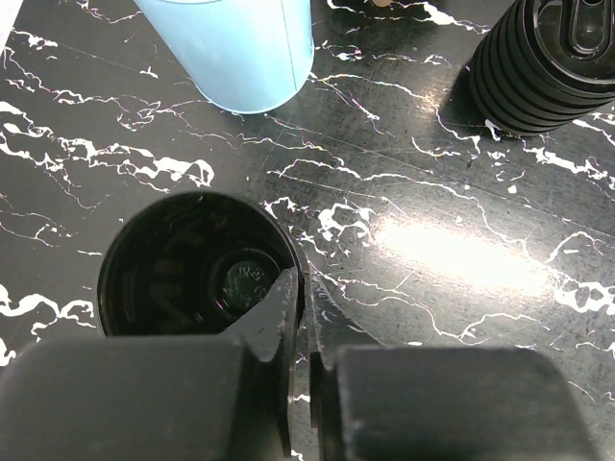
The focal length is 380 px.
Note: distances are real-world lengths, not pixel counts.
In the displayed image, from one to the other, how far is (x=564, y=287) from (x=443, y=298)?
0.308 feet

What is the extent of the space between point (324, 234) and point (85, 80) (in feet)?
0.800

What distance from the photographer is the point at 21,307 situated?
306mm

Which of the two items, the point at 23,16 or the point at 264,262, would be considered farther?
the point at 23,16

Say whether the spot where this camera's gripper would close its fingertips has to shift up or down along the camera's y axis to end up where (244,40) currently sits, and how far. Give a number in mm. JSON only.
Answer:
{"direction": "up", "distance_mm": 129}

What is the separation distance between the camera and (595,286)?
286mm

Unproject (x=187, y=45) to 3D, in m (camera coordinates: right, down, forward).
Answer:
(-0.071, -0.111, 0.219)

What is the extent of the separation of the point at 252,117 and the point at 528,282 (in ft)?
0.839

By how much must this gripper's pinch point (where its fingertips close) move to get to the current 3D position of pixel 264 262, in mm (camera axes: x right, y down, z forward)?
(-27, -1, 94)

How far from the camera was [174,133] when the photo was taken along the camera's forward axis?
31.0 centimetres

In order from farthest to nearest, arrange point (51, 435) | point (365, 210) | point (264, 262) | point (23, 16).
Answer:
point (23, 16) > point (365, 210) > point (264, 262) > point (51, 435)

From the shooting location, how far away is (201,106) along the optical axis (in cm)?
31.1

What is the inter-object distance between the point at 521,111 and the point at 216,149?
0.228m

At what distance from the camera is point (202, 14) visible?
184 mm

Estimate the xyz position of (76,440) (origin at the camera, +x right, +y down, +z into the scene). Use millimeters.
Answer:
(-18, 16, 29)

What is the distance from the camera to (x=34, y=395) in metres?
0.031

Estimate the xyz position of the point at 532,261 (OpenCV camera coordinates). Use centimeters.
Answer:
(17.5, 2.2, 29.0)

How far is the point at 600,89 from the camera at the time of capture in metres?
0.210

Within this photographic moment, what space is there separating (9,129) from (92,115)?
0.074 meters

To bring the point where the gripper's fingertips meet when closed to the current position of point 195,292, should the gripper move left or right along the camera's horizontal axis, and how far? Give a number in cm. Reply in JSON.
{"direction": "left", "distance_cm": 6.4}

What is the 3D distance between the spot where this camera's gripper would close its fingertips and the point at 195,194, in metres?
0.063

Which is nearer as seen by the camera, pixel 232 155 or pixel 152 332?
pixel 152 332

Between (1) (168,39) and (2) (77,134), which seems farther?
(2) (77,134)

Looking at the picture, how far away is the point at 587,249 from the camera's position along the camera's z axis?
0.946ft

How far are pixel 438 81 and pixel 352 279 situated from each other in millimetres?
176

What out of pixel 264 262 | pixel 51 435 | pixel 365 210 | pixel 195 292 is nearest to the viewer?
pixel 51 435

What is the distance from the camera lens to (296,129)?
1.002ft
